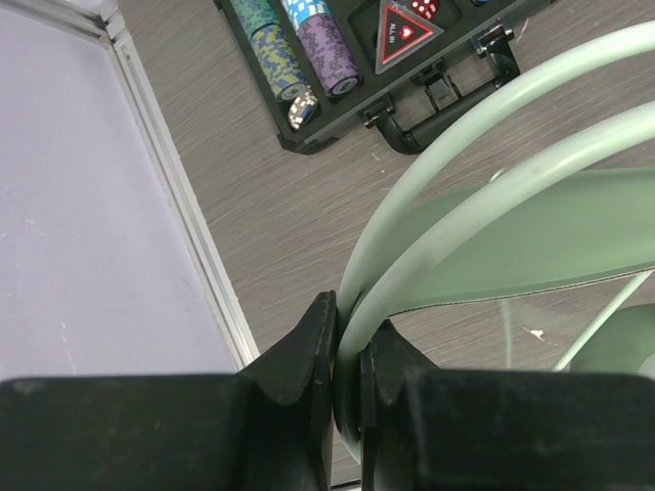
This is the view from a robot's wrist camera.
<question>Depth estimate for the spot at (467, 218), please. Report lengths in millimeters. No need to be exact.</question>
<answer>84 mm</answer>
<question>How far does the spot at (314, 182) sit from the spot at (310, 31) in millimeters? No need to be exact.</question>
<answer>161 mm</answer>
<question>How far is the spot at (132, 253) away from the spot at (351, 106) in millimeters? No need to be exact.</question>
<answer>346 mm</answer>
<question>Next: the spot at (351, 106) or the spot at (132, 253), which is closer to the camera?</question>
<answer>the spot at (351, 106)</answer>
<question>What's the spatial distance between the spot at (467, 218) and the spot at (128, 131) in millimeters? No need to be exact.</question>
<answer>687 mm</answer>
